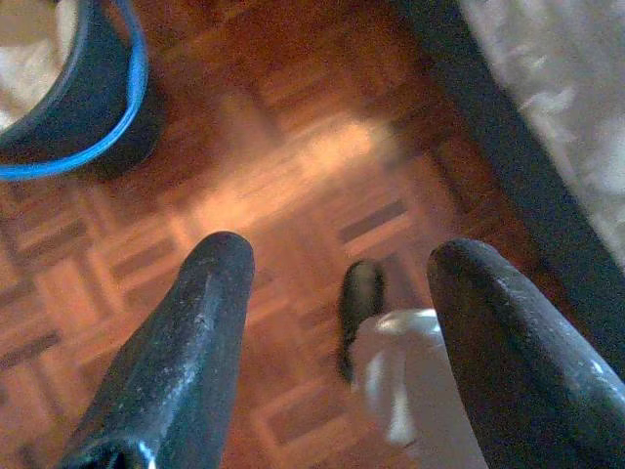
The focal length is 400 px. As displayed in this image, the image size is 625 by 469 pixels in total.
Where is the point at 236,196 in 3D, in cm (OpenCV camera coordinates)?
(-13.4, -6.6, 68.7)

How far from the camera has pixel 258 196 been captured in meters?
0.686

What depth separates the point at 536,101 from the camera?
1.444ft

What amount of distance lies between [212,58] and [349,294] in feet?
1.575

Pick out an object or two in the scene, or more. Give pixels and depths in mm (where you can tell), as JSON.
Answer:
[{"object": "parquet floor", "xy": [292, 166], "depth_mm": 684}, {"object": "dark bin", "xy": [89, 107]}]

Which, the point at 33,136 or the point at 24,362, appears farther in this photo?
the point at 24,362

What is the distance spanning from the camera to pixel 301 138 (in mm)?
686

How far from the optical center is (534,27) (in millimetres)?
394

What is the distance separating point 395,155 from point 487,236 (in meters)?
0.205

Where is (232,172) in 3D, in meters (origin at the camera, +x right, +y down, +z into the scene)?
(-0.141, -0.109, 0.690)

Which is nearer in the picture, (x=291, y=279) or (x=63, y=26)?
(x=63, y=26)

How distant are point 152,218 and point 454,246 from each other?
2.220ft

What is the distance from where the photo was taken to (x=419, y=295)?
26.23 inches

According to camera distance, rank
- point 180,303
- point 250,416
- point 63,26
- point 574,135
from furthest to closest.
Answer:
point 250,416
point 63,26
point 574,135
point 180,303

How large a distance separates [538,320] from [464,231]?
0.639 m

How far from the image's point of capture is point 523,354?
6.3 centimetres

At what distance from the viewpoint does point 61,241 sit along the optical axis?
702 millimetres

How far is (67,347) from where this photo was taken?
0.694 meters
